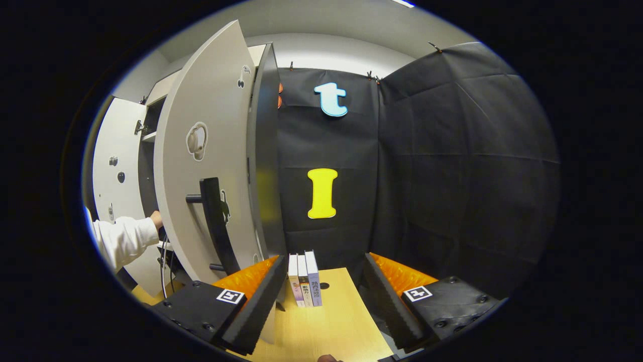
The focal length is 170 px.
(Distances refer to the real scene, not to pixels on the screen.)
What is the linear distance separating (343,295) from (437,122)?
987mm

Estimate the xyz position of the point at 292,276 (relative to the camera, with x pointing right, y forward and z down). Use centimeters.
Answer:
(-10.0, 45.2, 34.6)

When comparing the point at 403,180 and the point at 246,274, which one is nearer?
the point at 246,274

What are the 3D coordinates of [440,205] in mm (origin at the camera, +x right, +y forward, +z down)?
(515, 559, 104)

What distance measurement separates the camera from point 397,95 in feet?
2.575

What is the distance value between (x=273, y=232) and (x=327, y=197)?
0.505 m

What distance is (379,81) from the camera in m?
0.938

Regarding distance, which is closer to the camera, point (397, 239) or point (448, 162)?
point (448, 162)

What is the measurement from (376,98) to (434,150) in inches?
25.67

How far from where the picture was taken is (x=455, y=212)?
48.3 cm

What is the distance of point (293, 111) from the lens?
33.07 inches

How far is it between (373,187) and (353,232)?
0.357 metres

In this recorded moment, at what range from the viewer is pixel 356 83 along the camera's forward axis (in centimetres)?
92.2

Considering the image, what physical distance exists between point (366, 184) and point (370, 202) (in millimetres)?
140

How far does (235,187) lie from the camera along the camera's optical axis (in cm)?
26.8

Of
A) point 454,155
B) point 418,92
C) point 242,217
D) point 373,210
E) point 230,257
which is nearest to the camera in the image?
point 230,257

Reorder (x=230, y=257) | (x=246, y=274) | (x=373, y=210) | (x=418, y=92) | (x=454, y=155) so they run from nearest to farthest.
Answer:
1. (x=246, y=274)
2. (x=230, y=257)
3. (x=454, y=155)
4. (x=418, y=92)
5. (x=373, y=210)

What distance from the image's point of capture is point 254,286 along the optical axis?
81mm

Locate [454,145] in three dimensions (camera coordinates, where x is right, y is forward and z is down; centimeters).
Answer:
(55.3, 48.6, -18.6)

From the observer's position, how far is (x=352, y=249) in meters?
1.022

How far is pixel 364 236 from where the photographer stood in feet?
3.368

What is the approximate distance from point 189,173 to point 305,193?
0.782 meters

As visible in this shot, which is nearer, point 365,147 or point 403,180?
point 403,180
